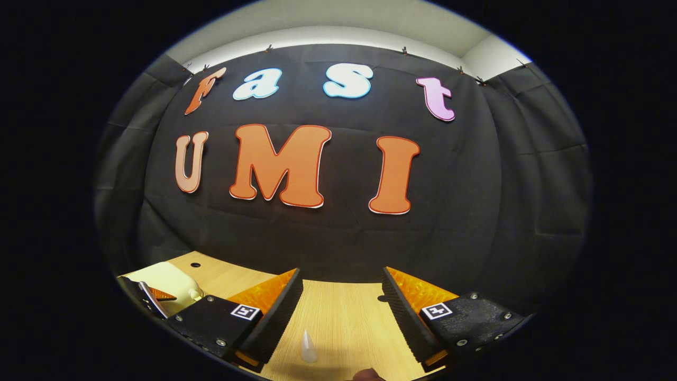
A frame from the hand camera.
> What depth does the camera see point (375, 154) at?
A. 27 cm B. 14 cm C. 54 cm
C.
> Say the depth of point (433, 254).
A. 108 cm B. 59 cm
B.
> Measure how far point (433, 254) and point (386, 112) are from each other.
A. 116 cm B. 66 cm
B.
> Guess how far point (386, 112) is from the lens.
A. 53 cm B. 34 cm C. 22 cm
A.
